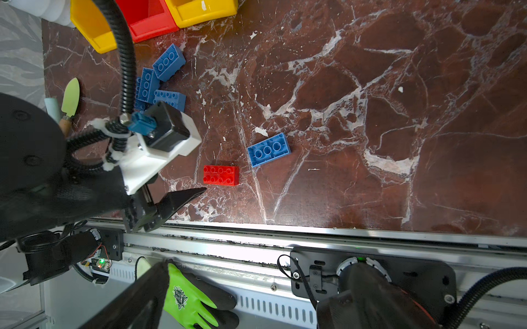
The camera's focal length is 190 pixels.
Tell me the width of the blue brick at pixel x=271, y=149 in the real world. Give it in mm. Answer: That'd be about 33 mm.
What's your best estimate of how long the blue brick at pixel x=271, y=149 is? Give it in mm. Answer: My estimate is 65 mm.
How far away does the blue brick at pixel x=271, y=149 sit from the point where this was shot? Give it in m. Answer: Roughly 0.298 m from the viewpoint.
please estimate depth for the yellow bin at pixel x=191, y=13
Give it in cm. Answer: Looks like 32.3 cm.
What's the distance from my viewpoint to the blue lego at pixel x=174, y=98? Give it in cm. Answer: Depth: 36.5 cm.
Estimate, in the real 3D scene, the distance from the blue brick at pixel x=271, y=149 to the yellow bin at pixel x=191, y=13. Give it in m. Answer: I get 0.264 m.
